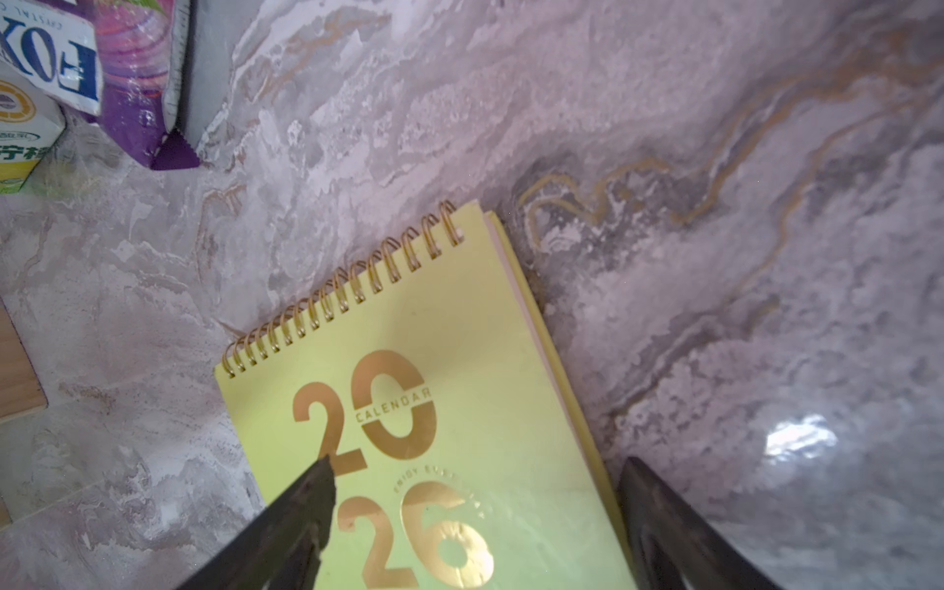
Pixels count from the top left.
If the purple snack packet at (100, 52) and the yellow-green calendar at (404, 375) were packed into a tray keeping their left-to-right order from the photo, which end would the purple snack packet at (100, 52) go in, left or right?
left
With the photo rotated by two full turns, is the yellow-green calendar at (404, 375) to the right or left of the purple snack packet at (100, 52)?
right
